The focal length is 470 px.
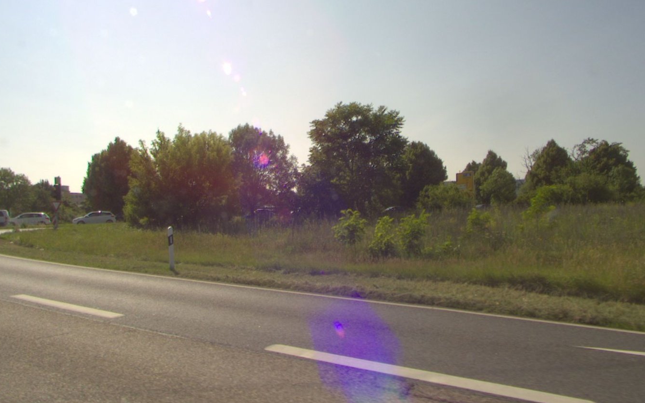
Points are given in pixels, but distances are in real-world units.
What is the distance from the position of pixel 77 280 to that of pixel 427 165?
226 ft

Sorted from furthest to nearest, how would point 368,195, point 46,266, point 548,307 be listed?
point 368,195
point 46,266
point 548,307

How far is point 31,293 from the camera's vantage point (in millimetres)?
8442

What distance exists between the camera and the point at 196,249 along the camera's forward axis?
703 inches

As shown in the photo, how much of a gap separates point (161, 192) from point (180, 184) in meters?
1.45

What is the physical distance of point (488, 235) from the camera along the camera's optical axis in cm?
1448

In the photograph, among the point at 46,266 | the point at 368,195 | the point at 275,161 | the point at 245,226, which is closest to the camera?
the point at 46,266

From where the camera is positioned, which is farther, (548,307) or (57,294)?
(57,294)

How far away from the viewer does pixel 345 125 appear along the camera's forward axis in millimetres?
37580

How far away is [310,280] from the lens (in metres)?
10.5

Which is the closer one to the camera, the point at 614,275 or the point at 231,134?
the point at 614,275

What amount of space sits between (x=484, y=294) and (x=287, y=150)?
3259 centimetres

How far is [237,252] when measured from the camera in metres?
16.1

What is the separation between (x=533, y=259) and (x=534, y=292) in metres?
3.11

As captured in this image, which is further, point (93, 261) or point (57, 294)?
point (93, 261)

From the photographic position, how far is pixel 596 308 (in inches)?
316

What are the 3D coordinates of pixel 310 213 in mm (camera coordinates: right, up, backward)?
(-1077, -925, -39117)

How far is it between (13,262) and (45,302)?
789 centimetres

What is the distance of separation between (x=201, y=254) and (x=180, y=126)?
21.6 metres

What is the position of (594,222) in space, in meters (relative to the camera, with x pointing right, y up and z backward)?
(12.87, -0.97, -23.20)

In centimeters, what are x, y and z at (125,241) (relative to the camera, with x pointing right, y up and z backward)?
(-898, -171, -2086)

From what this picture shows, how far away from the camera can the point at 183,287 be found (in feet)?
31.5

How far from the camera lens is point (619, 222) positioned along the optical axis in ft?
75.6
